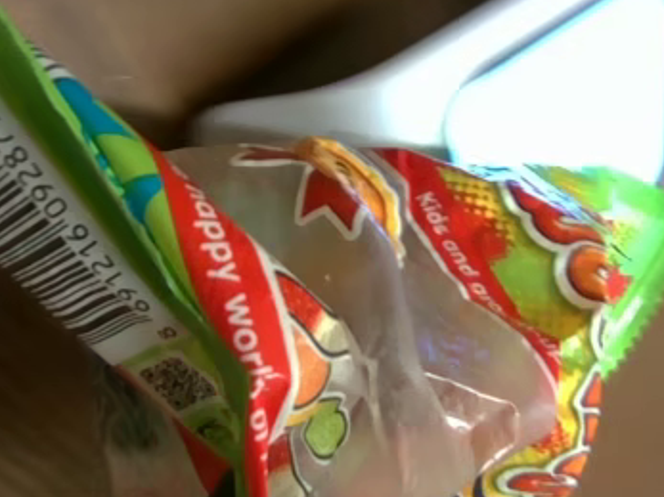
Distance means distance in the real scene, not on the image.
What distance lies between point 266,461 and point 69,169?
4.4 cm

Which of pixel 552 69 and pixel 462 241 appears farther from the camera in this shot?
pixel 552 69

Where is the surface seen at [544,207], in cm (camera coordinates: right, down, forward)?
(4.3, -0.8, 13.3)

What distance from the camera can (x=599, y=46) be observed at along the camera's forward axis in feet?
0.592

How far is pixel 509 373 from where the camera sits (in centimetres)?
10.9

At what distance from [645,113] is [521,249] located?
0.103 m

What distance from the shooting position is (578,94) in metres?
0.180

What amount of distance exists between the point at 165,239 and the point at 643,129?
0.176 meters

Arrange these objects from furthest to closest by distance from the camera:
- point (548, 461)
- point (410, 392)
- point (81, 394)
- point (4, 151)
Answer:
point (81, 394) → point (548, 461) → point (410, 392) → point (4, 151)

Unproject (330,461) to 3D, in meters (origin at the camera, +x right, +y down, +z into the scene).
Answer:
(0.000, 0.029, 0.083)

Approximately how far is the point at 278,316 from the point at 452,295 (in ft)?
0.150

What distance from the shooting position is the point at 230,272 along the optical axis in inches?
3.12

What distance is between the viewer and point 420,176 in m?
0.131

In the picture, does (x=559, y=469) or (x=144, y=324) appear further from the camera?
(x=559, y=469)

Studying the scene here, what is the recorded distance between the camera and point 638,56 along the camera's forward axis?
0.627 feet

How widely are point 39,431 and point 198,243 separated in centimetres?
9.8

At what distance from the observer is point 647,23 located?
189 mm

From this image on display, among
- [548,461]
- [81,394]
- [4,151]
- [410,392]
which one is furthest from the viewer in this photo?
[81,394]

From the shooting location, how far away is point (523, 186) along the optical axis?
13.7 centimetres

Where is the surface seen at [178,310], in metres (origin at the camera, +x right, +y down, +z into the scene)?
(-0.020, 0.008, 0.078)

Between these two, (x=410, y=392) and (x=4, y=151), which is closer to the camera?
(x=4, y=151)

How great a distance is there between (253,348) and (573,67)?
13.7cm

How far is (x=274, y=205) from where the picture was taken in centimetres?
10.9
